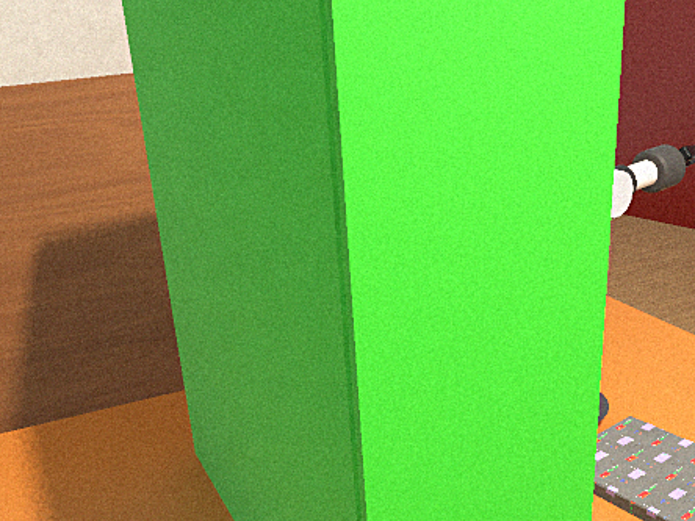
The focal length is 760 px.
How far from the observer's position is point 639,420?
3.285ft

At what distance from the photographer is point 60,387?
1.285 m

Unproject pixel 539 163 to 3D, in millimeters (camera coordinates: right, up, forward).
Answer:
(119, 60, 479)

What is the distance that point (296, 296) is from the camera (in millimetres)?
519

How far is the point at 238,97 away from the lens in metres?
0.545

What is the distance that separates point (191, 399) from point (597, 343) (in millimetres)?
573

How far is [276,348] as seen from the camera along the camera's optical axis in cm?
58.6

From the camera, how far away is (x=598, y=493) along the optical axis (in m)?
0.877

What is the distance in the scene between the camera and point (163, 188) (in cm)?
84.3

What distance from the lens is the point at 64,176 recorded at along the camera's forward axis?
1.199 meters

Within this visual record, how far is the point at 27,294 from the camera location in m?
1.224

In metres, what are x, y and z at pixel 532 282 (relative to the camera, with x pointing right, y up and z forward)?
(0.122, -0.015, 0.503)

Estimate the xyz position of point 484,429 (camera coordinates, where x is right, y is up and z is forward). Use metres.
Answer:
(0.094, -0.116, 0.519)
